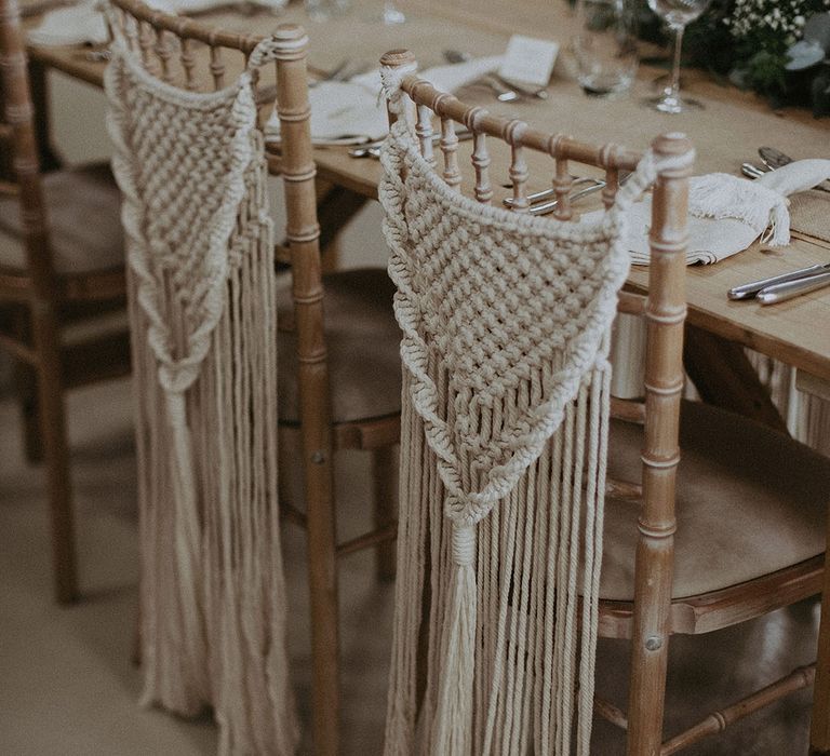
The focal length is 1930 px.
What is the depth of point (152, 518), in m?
2.587
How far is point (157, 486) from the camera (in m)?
2.566
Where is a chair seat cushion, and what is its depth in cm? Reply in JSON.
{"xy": [347, 347], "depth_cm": 245.6}
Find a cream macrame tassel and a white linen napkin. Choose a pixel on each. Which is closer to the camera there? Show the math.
Cream macrame tassel: pixel (498, 459), depth ~ 201.8 cm
White linen napkin: pixel (366, 107), depth ~ 249.4 cm
Comparison: 201.8 < 249.4
Closer to the camera: cream macrame tassel
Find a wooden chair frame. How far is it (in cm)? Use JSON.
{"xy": [307, 324], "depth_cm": 231.4}
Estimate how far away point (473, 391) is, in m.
2.037
